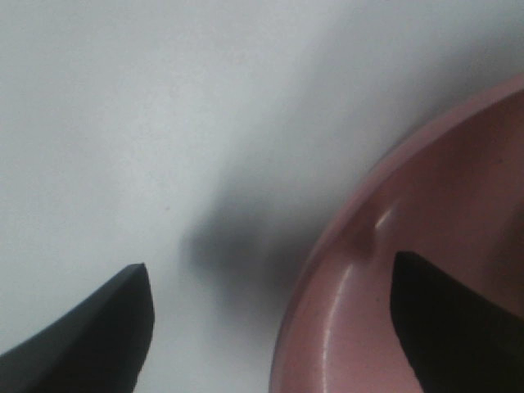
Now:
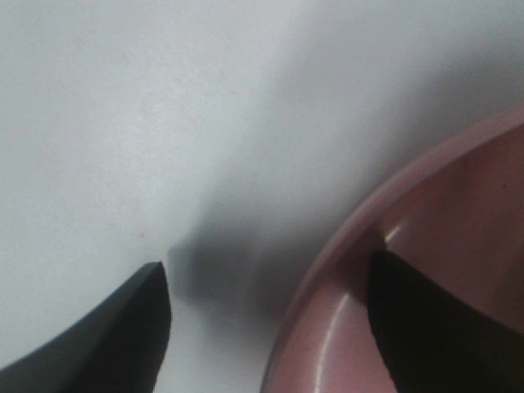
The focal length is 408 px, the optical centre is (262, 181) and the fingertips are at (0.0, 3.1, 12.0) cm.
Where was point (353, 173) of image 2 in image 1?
[361, 150]
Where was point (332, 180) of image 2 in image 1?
[341, 156]
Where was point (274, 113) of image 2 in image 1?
[289, 93]
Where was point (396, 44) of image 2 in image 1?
[403, 30]
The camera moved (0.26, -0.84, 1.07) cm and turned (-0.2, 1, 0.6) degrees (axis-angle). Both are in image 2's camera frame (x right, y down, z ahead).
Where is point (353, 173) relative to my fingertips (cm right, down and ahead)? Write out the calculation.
In image 1: (361, 150)
Lens distortion: small
Corrected for the turn = (361, 150) rotated by (0.2, -1, -0.6) degrees = (353, 148)
Shift in y = 148 - 173 = -25 px
Pixels from centre = 148 - 181 = -33 px
Depth = (focal length * move down - pixels from centre * move ahead) / shift = (408 * (-0.84) - (-33) * 1.07) / (-25) = (-342.72 - (-35.31)) / (-25) = -307.41 / (-25) = 12.3 cm
Right of the camera = (x - centre x) * depth / focal length = (353 - 262) * 12.3 / 408 = 2.7 cm
Down from the camera = (y - centre y) * depth / focal length = (173 - 181) * 12.3 / 408 = -0.2 cm
From the fingertips = (right, down, depth) - fingertips = (2.7, -0.2, 12.3) - (0.0, 3.1, 12.0) = (2.7, -3.3, 0.3) cm
Would the fingertips close on that exact spot? no
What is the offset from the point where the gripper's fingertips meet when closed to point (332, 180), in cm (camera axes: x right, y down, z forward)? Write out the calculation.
In image 1: (341, 156)
Lens distortion: small
Corrected for the turn = (341, 156) rotated by (0.2, -1, -0.6) degrees = (333, 154)
Shift in y = 154 - 180 = -26 px
Pixels from centre = 154 - 181 = -27 px
Depth = (focal length * move down - pixels from centre * move ahead) / shift = (408 * (-0.84) - (-27) * 1.07) / (-26) = (-342.72 - (-28.89)) / (-26) = -313.83 / (-26) = 12.1 cm
Right of the camera = (x - centre x) * depth / focal length = (332 - 262) * 12.1 / 408 = 2.1 cm
Down from the camera = (y - centre y) * depth / focal length = (180 - 181) * 12.1 / 408 = 0.0 cm
From the fingertips = (right, down, depth) - fingertips = (2.1, 0.0, 12.1) - (0.0, 3.1, 12.0) = (2.1, -3.1, 0.1) cm
Would the fingertips close on that exact spot? no
